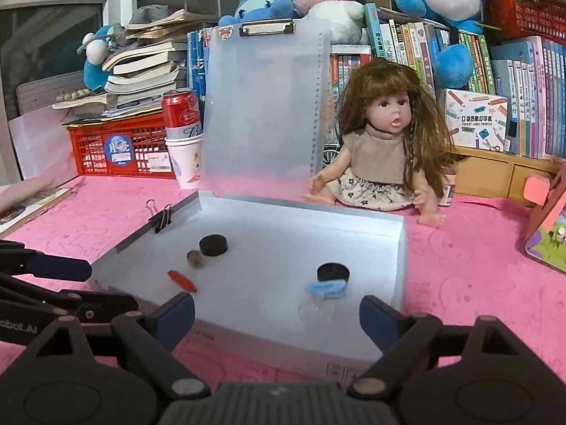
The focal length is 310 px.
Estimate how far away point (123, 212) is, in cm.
49.1
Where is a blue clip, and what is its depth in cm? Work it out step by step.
Position in the image: (325, 289)
Edge pixels: (305, 291), (345, 287)
Apparent size = √((345 - 305)² + (291 - 287)²) = 40 px
Real size ≈ 3.8 cm
Depth = focal length · real size / apparent size = 310 · 3.8 / 40 = 29.4 cm
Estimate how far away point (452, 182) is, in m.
0.437
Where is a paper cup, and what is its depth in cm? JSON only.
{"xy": [187, 162], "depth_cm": 54.4}
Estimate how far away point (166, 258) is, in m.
0.355
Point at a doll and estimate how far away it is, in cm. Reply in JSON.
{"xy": [388, 140], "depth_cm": 42.7}
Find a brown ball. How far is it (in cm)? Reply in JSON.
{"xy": [195, 257], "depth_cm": 33.3}
